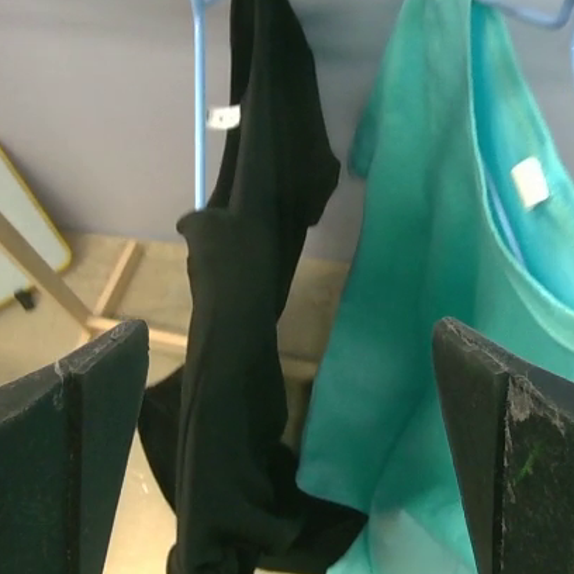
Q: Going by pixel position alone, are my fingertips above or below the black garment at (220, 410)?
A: above
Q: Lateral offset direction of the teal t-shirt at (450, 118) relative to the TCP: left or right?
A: right
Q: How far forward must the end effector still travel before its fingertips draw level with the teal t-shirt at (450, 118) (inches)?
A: 7.9 in
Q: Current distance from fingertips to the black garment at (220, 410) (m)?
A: 0.107 m
